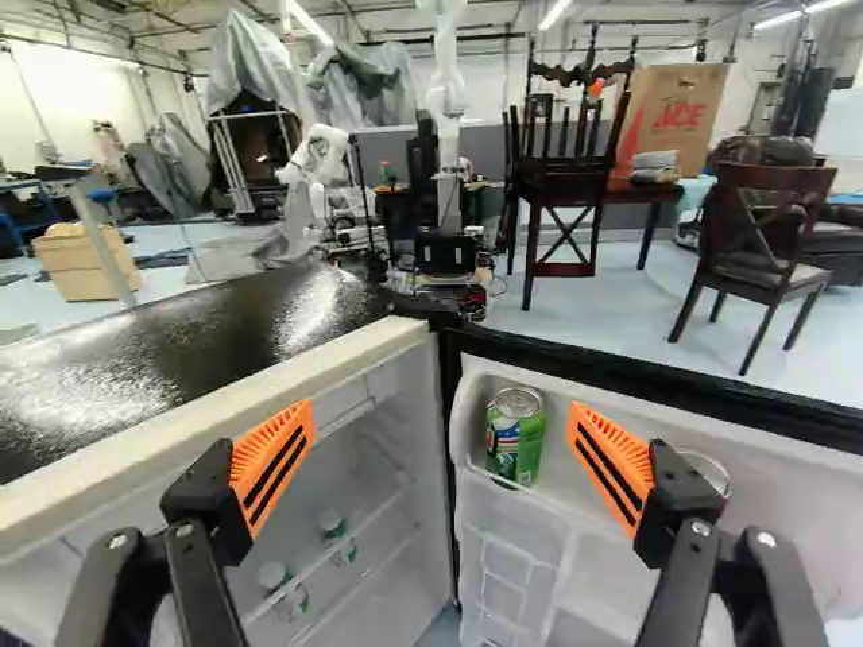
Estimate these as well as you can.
[request] When the cardboard box at 676,100 is dragged toward the photo's centre, which side of it trails, left or right?
[reply] right
[request] In a left-right mirrored copy of this photo, which side shows the cardboard box at 676,100, right or left?
[reply] left
